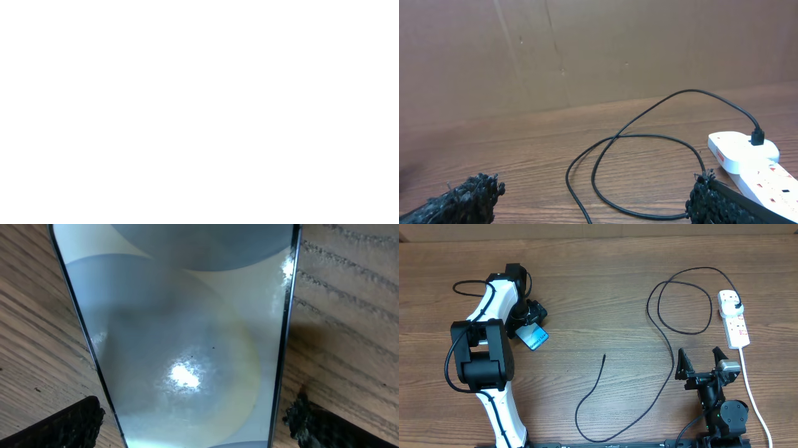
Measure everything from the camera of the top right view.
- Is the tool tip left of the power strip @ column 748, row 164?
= Yes
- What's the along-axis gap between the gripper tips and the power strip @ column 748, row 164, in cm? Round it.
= 14
